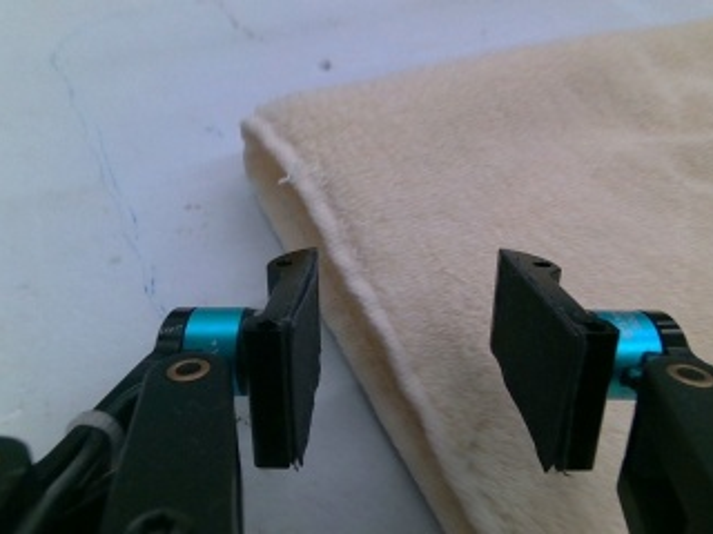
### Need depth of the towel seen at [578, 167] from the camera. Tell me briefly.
7 in, roughly.

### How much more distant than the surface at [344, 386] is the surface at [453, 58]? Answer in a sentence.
The surface at [453, 58] sits 4 in further back.

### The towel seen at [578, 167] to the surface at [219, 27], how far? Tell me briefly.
About 6 in apart.

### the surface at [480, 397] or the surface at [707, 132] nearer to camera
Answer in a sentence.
It's the surface at [480, 397].

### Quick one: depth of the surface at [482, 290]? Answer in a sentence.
The surface at [482, 290] sits about 5 in away.

